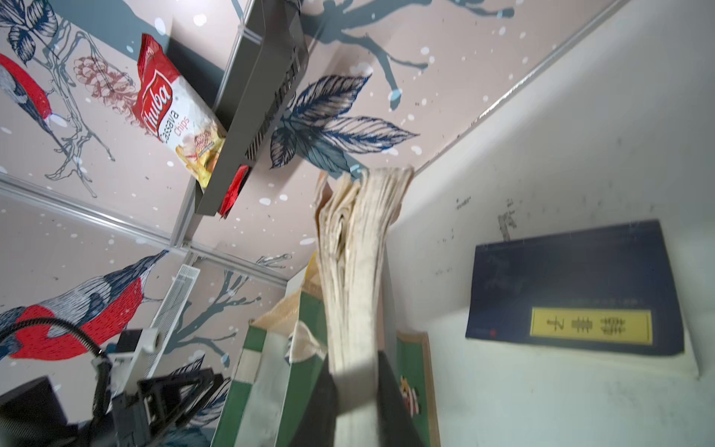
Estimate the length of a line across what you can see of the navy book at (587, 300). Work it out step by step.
Physical size ≈ 12.7 cm
Endpoints: (582, 351), (596, 228)
Apparent size = sqrt((596 - 582)^2 + (351 - 228)^2) = 124 px
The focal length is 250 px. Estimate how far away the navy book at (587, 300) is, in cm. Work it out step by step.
Depth = focal length * physical size / apparent size = 250 * 12.7 / 124 = 25.6 cm
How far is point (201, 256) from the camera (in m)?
0.894
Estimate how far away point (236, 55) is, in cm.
41.0
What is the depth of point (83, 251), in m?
0.725
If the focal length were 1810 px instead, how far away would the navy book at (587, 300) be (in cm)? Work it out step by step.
Depth = focal length * physical size / apparent size = 1810 * 12.7 / 124 = 185.4 cm
